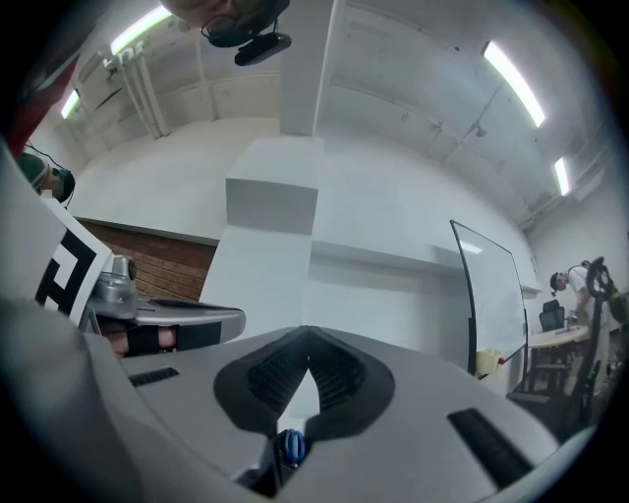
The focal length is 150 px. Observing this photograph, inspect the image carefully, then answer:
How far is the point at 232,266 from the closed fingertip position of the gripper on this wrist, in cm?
54.6

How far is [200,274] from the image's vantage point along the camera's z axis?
685 millimetres

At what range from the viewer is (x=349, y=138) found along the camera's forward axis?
126.3 cm

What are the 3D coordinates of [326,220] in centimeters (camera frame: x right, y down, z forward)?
(7.0, -16.1, 74.0)

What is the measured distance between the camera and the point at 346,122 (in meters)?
1.37

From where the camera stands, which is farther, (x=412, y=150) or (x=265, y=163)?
(x=412, y=150)

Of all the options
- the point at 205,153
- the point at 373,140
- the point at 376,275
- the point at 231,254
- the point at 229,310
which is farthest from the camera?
the point at 373,140

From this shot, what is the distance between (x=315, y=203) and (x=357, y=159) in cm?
81.4

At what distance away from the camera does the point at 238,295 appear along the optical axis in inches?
20.05

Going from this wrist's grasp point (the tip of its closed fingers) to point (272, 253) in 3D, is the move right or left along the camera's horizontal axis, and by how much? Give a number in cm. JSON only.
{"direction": "left", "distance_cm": 15.8}

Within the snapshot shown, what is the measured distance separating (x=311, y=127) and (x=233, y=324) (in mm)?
1034

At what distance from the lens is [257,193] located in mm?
573

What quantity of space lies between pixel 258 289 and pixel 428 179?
1.73 m

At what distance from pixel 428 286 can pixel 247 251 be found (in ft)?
3.62

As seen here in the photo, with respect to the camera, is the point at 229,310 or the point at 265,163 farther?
the point at 265,163

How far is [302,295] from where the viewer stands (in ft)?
1.77

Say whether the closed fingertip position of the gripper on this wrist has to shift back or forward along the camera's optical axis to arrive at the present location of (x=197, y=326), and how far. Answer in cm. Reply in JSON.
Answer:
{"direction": "back", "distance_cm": 2.6}

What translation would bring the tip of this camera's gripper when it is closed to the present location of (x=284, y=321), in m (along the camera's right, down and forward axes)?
(-0.094, 0.194, 0.384)

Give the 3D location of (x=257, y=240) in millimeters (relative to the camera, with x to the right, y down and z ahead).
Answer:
(-236, -51, 613)

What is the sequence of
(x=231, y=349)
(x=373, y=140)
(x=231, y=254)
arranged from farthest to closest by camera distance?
1. (x=373, y=140)
2. (x=231, y=254)
3. (x=231, y=349)

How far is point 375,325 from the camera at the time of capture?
0.70m

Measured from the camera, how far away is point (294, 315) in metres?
0.51

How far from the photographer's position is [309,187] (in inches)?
22.44

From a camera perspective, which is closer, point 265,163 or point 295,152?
point 265,163

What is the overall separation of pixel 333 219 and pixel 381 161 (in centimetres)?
90.8

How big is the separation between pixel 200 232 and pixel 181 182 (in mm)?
544

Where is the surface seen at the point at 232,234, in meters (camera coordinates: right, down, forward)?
(-0.359, -0.080, 0.610)
